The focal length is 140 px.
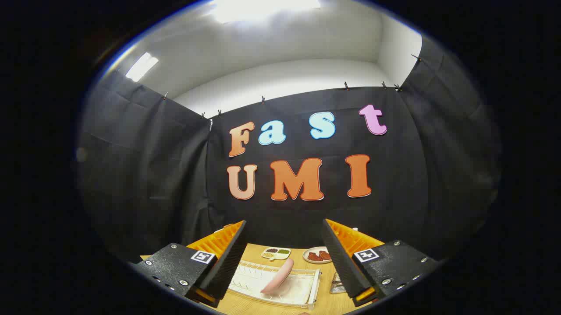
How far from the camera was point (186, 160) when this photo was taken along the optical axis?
0.989 metres

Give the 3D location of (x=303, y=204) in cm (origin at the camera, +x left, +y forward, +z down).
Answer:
(-11.0, 82.5, 28.2)

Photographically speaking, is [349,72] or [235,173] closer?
[235,173]

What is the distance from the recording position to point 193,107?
183.3 cm

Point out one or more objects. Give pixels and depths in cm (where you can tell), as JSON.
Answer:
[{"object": "wooden table", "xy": [324, 302]}, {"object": "pink plate", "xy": [278, 276]}, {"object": "wire basket", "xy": [336, 284]}, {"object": "small divided dish", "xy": [275, 253], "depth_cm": 64.9}, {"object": "white dish rack", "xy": [302, 294]}]

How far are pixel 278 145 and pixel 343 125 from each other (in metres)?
0.468

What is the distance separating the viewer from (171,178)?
2.717ft

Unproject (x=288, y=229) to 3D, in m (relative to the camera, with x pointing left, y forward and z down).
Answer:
(-0.025, 0.808, 0.479)

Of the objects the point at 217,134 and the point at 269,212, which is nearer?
the point at 269,212

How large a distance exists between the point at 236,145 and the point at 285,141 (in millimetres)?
409

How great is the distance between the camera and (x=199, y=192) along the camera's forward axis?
1008 millimetres

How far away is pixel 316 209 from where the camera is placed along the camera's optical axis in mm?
792

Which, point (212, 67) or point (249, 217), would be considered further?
point (212, 67)

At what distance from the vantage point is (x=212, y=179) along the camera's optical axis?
1.098 metres

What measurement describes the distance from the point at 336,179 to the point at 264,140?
1.905 feet

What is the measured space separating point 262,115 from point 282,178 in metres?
0.612

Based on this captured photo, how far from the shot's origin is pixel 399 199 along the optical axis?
2.096 ft

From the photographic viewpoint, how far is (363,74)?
1267 mm
